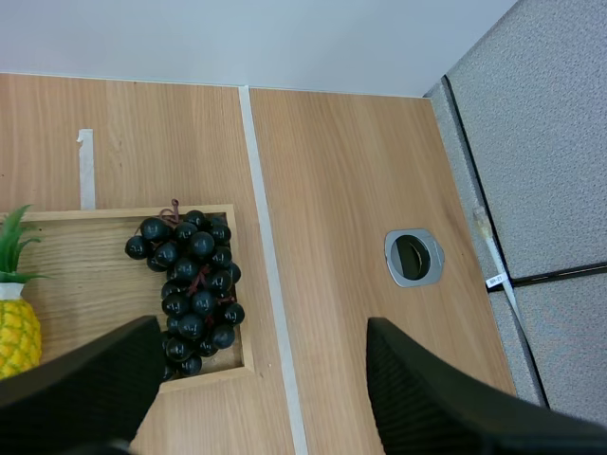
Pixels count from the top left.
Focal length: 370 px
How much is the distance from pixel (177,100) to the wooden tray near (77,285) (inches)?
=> 8.4 in.
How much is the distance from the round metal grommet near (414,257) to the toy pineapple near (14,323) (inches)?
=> 15.0 in.
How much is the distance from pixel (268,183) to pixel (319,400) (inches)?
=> 9.0 in.
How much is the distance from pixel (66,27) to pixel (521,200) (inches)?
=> 18.6 in.
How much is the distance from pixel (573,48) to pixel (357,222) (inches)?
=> 10.2 in.
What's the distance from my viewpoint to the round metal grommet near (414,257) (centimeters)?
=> 43.6 cm.
